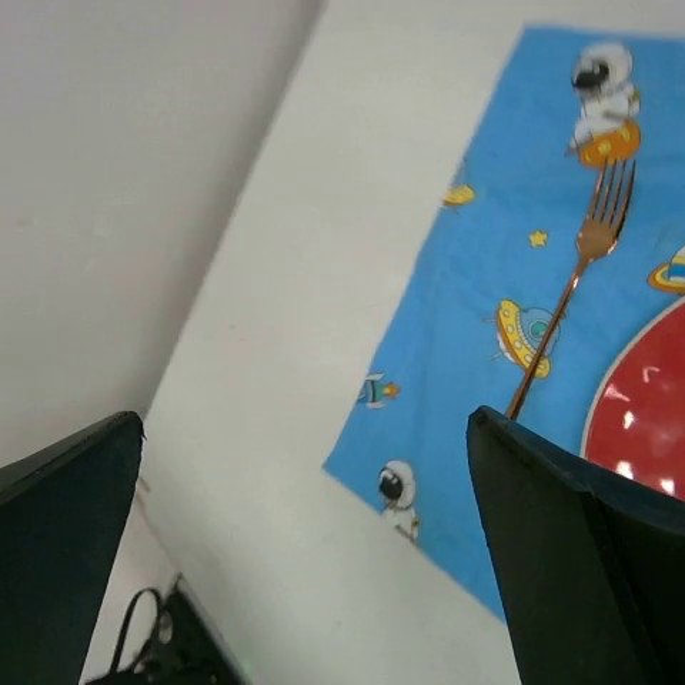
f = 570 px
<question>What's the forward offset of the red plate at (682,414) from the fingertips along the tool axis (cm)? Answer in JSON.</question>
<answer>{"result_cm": 7.8}</answer>
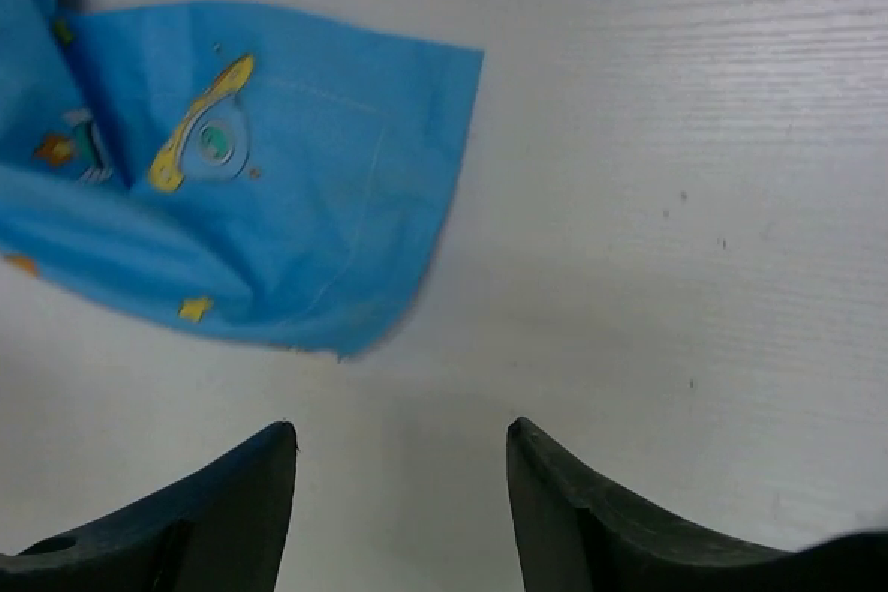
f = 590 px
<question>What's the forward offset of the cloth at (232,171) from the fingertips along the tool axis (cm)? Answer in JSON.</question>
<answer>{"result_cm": 10.4}</answer>
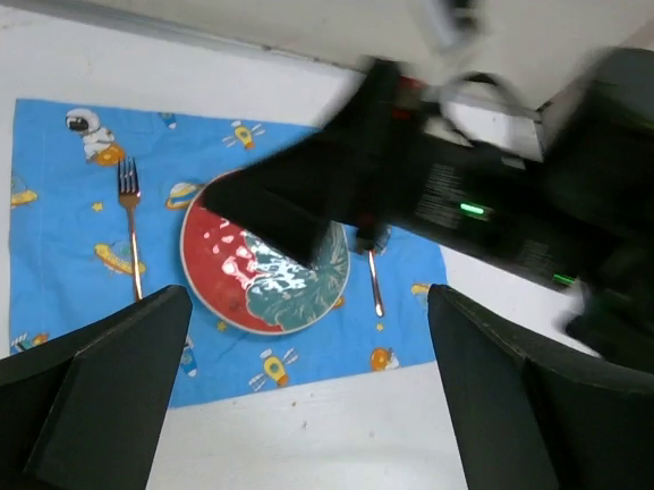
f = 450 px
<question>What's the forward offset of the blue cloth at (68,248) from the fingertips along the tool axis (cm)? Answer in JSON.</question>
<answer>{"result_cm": 21.2}</answer>
